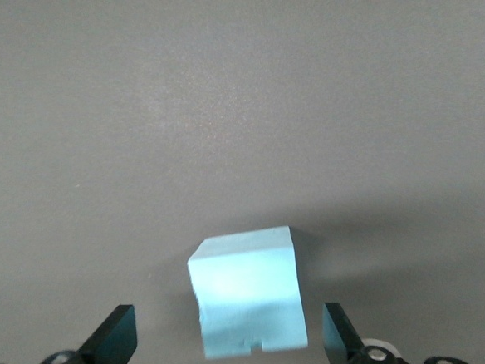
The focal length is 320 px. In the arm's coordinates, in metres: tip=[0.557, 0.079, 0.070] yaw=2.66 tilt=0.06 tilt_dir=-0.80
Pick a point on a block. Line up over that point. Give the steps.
Block: at (248, 296)
Going straight down, the gripper lands at: (232, 318)
Error right in the image ≈ 0.010 m
Error up in the image ≈ 0.012 m
Image right, in the arm's axes = (cos(yaw), sin(yaw)) = (cos(2.66), sin(2.66)) = (-0.886, 0.463)
Image up, in the arm's axes = (-sin(yaw), cos(yaw)) = (-0.463, -0.886)
Move = error right × image right + error up × image up = 0.010 × (-0.886, 0.463) + 0.012 × (-0.463, -0.886) = (-0.014, -0.006) m
Goal = tip + move = (0.557, 0.079) + (-0.014, -0.006) = (0.543, 0.073) m
Distance to move = √((-0.014)² + (-0.006)²) = 0.015 m
Lined up to begin with (within 0.02 m)? 0.015 < 0.02, so yes
